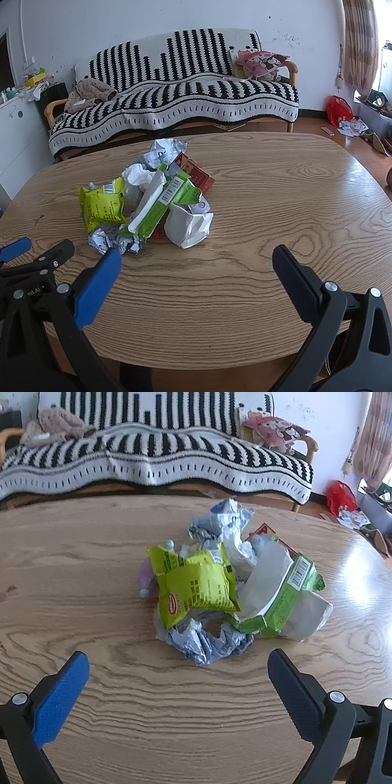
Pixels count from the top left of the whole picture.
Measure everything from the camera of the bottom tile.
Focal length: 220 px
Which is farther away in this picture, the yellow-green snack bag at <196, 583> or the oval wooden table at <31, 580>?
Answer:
the oval wooden table
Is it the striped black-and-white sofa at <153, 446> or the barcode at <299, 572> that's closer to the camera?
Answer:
the barcode
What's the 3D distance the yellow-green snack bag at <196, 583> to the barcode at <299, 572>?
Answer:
about 0.120 m
